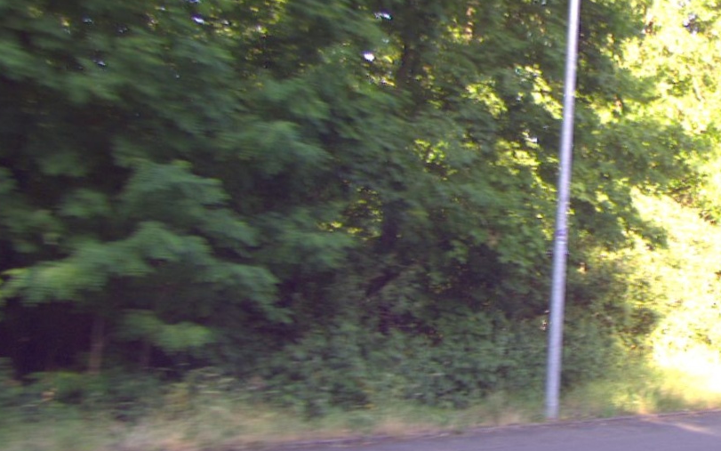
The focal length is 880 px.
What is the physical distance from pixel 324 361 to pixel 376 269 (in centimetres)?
374

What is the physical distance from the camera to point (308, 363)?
10914 mm

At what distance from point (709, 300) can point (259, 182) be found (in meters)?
10.4

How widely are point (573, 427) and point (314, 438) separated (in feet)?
10.7

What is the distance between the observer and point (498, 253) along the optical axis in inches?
516

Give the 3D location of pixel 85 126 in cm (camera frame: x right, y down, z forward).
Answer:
(-272, -92, 935)

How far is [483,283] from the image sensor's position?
14085 mm

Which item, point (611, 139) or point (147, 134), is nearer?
point (147, 134)

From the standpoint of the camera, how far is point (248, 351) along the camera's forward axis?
12412 millimetres

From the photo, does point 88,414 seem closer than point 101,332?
Yes

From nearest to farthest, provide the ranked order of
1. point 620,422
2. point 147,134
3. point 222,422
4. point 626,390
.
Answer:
point 222,422, point 147,134, point 620,422, point 626,390

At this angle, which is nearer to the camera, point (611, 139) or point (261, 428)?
point (261, 428)

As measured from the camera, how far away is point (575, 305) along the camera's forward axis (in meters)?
15.5

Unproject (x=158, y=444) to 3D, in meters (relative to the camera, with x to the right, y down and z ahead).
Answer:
(-1.76, 1.86, 7.83)

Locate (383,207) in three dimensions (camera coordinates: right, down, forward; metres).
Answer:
(0.32, -0.22, 11.63)

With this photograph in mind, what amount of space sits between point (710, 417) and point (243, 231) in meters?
6.58

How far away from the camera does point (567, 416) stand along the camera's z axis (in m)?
10.9

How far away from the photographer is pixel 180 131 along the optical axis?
9.66m

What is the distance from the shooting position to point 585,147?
14814mm

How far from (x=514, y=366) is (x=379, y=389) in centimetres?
373

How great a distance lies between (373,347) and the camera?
1120cm

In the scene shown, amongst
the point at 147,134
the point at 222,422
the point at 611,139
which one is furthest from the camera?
the point at 611,139

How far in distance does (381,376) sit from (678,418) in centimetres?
400
